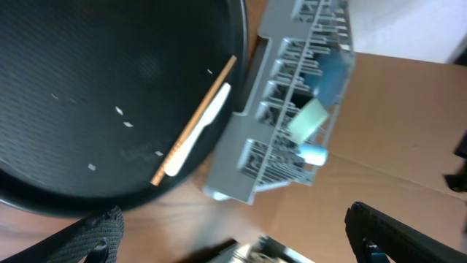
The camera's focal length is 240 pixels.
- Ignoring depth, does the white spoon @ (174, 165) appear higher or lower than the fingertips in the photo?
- The white spoon @ (174, 165) is higher in the photo.
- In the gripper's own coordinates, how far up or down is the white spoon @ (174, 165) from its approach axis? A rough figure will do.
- Shift 130 millimetres down.
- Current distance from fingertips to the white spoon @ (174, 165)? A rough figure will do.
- 277 millimetres in a straight line.
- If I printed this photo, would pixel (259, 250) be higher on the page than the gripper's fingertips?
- No.
